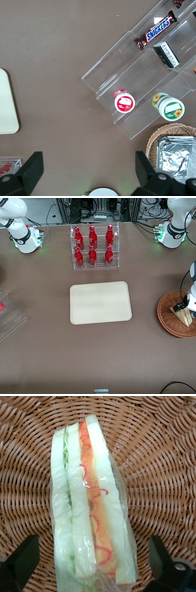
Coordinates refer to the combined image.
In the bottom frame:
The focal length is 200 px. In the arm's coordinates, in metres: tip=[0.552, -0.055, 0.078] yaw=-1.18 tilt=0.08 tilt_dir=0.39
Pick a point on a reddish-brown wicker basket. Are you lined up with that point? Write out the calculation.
Reddish-brown wicker basket: pixel (187, 452)
Spot straight below the gripper: (95, 540)
Offset right in the picture ≈ 0.095 m
Offset up in the picture ≈ 0.071 m
Picture right, in the arm's axes = (cos(yaw), sin(yaw)) = (cos(-1.18), sin(-1.18)) = (0.381, -0.925)
Picture up, in the arm's axes = (-sin(yaw), cos(yaw)) = (0.925, 0.381)
Move = offset right × picture right + offset up × picture up = 0.095 × (0.381, -0.925) + 0.071 × (0.925, 0.381) = (0.102, -0.061) m
Goal = tip + move = (0.552, -0.055) + (0.102, -0.061) = (0.654, -0.116) m
Distance to move = √(0.102² + (-0.061)²) = 0.119 m
Lined up (within 0.02 m)? 0.119 ≥ 0.02, so no
